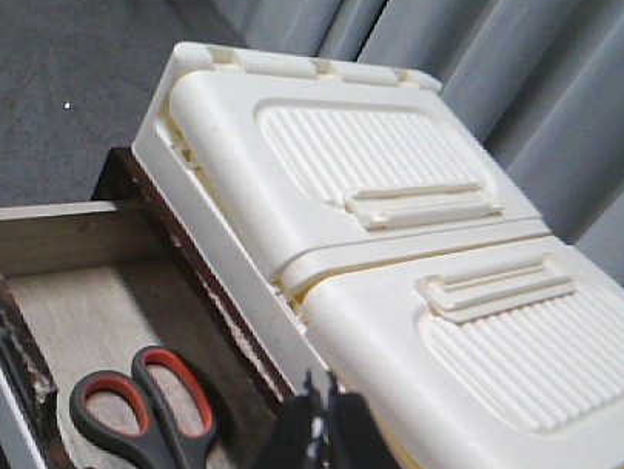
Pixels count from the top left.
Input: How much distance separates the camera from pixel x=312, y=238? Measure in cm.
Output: I'd estimate 37.3 centimetres.
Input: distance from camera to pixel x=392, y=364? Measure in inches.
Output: Estimated at 12.8 inches.
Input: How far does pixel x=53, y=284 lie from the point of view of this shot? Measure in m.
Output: I'd estimate 0.464 metres.
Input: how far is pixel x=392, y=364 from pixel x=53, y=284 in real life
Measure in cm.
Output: 23.8 centimetres
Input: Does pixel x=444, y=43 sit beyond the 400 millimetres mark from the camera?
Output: Yes.
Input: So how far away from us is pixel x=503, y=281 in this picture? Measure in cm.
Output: It's about 41.1 centimetres away.
